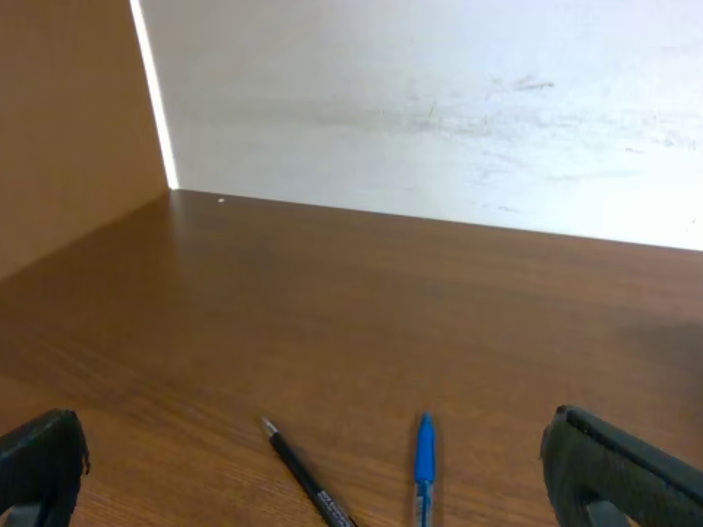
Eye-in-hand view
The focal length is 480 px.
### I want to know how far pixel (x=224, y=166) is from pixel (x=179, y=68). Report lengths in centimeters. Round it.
It's about 15 centimeters.

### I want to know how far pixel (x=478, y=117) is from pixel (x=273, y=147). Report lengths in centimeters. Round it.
It's about 28 centimeters.

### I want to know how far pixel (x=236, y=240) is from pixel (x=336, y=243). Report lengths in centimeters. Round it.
It's about 13 centimeters.

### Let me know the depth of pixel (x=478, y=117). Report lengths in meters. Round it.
Somewhere near 0.57 meters.

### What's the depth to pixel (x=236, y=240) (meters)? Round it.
Somewhere near 0.59 meters.

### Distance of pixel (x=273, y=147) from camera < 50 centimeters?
No.

